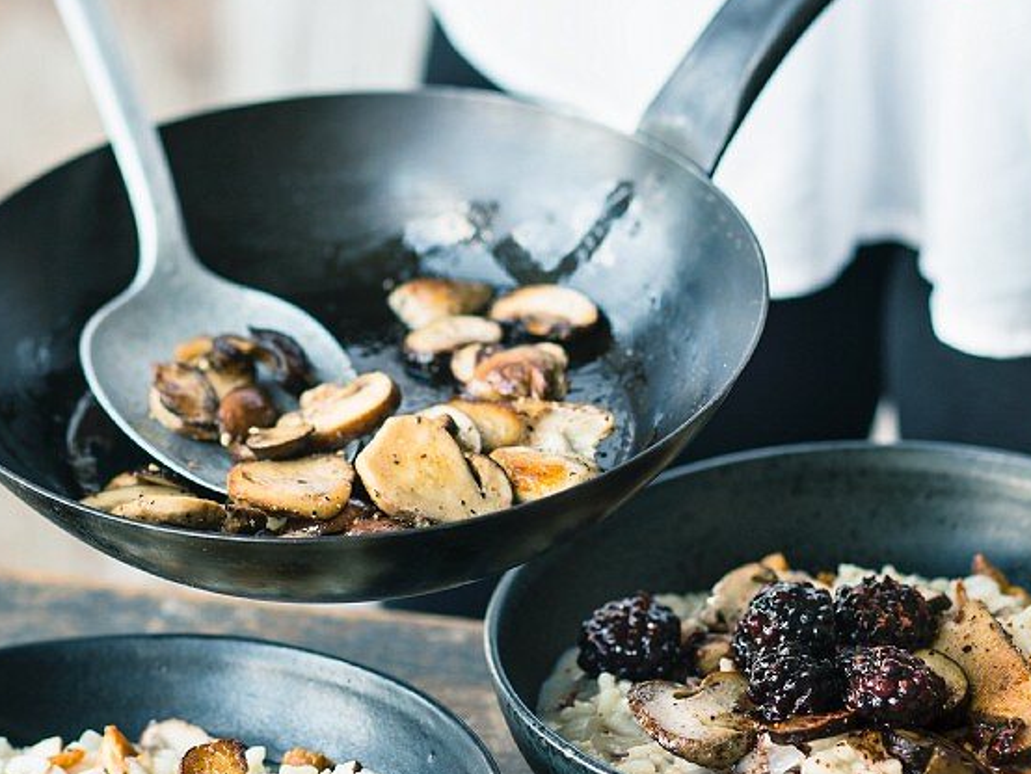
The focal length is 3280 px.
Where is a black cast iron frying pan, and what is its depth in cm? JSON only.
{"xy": [376, 235], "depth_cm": 110.4}
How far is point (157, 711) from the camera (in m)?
1.066
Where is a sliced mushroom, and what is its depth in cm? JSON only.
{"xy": [428, 475], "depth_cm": 96.1}
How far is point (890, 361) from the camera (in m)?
1.399
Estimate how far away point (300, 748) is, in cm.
104.3
